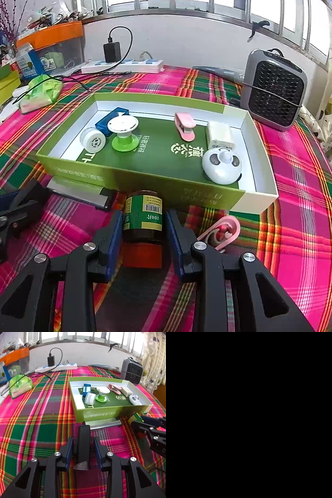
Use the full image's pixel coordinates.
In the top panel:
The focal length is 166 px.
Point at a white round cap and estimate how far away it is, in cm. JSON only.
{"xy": [92, 140], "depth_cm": 18.0}
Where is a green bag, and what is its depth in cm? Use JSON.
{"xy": [41, 92], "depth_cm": 28.1}
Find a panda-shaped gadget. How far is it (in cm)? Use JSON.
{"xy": [222, 167], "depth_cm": 15.1}
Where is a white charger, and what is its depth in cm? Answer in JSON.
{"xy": [220, 135], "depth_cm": 17.8}
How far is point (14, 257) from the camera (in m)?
0.11
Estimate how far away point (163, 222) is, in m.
0.12
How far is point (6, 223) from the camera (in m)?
0.09
